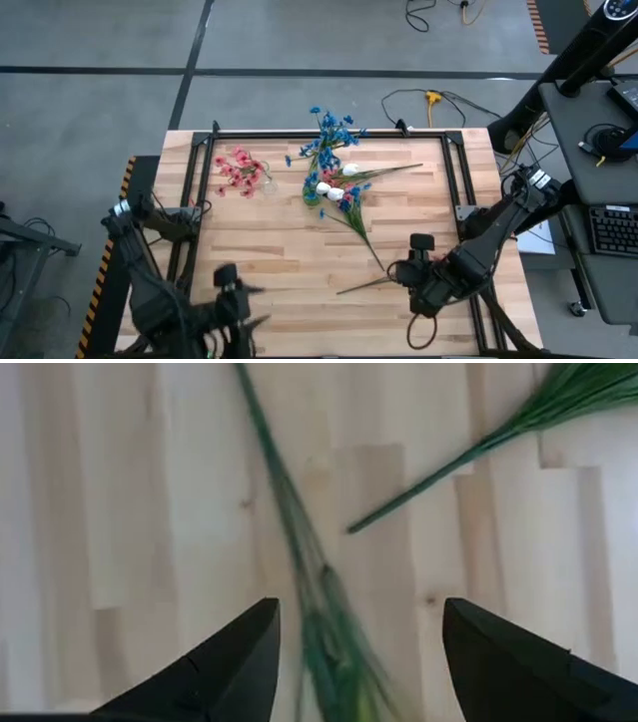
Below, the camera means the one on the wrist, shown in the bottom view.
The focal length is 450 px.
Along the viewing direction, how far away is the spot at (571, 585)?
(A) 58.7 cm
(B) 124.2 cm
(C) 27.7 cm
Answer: C
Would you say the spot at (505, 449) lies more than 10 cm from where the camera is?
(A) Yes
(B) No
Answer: A
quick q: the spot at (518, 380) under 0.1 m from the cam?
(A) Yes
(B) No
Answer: B
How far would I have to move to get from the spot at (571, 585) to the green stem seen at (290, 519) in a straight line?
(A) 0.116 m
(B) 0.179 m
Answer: B
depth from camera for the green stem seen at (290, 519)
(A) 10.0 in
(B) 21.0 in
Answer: A
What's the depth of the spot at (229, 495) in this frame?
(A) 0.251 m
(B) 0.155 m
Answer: A
